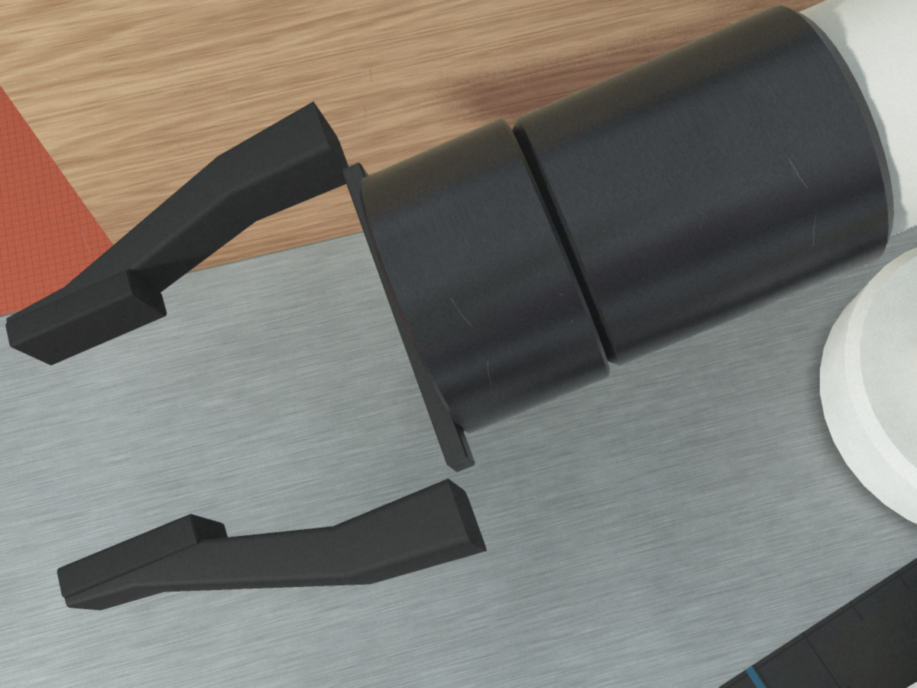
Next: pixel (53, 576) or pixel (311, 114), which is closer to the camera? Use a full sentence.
For pixel (53, 576) versus pixel (311, 114), closer to the camera is pixel (311, 114).

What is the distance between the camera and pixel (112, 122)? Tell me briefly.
The z-distance from the camera to pixel (112, 122) is 65.0cm.

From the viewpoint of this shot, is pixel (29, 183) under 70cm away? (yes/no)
No

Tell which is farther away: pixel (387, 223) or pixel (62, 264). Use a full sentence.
Of pixel (387, 223) and pixel (62, 264), the one farther from the camera is pixel (62, 264).

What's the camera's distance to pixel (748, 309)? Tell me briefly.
The depth at pixel (748, 309) is 26.9cm.

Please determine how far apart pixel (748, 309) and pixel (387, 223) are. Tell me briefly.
The real-world distance between pixel (748, 309) and pixel (387, 223) is approximately 9.7cm.

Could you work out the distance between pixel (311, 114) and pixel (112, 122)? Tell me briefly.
Taking depth into account, pixel (311, 114) and pixel (112, 122) are 40.0cm apart.

